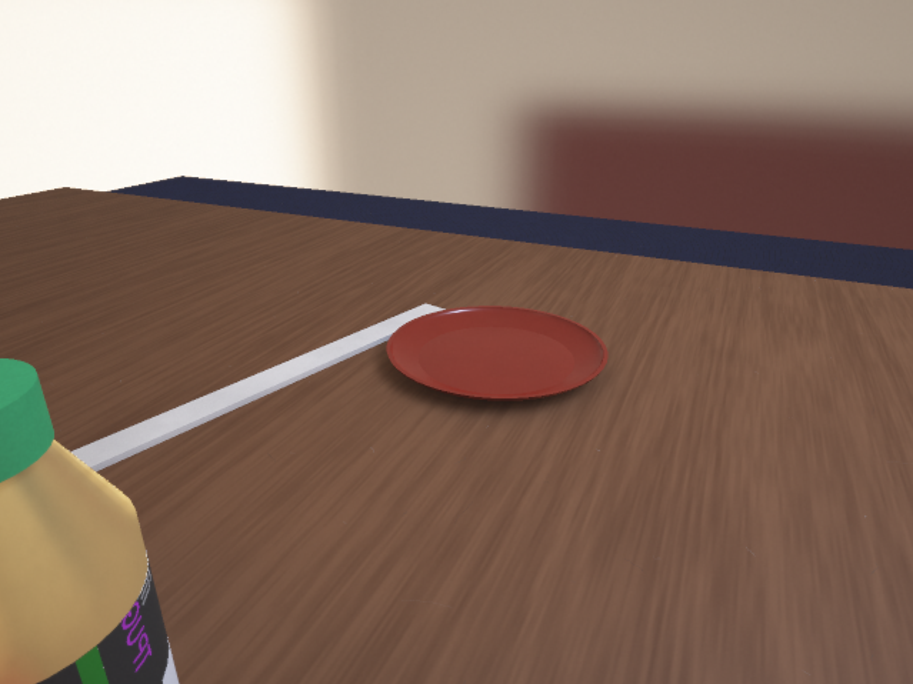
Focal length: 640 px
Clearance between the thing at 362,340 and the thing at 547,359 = 9 millimeters
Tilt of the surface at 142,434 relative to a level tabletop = 1 degree
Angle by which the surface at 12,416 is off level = 90 degrees
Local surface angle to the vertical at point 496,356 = 90 degrees
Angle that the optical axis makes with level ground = 24 degrees
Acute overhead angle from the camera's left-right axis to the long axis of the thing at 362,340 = 52 degrees
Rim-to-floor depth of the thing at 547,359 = 8 millimeters
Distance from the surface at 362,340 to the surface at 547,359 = 122 millimeters
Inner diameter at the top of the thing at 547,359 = 132 millimeters
